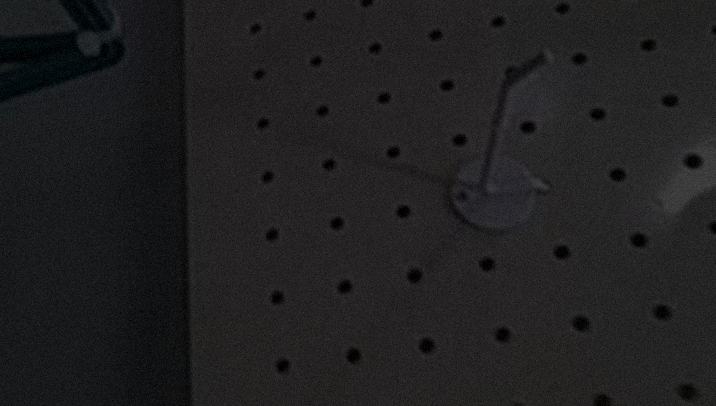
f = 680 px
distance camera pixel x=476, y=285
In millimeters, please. 274 millimeters
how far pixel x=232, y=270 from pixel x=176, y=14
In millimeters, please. 191 millimeters
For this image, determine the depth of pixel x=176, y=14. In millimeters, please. 403 millimeters
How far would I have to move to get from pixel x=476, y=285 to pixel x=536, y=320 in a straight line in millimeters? 25 millimeters
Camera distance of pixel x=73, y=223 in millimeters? 354 millimeters
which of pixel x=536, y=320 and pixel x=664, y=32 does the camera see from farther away pixel x=664, y=32
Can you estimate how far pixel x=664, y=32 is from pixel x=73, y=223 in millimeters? 302 millimeters
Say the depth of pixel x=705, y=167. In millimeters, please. 282 millimeters
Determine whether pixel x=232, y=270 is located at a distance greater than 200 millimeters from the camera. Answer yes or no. yes
